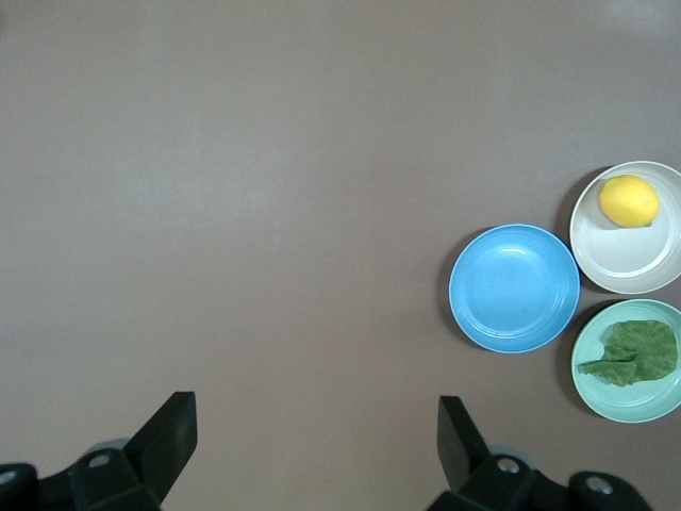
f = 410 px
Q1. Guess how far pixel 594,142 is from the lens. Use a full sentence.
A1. Pixel 594,142 is at a depth of 620 millimeters.

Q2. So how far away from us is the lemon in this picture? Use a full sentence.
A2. Relative to the camera, the lemon sits at a depth of 562 millimeters.

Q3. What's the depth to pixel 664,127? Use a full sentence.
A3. The image puts pixel 664,127 at a depth of 617 millimeters.

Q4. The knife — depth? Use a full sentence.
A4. I can't answer that: there isn't a knife in the photo.

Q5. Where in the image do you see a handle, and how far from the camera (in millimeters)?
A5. I can't spot any handle.

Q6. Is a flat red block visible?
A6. no

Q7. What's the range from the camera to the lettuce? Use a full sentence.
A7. The distance from the camera to the lettuce comes out to 633 millimeters.

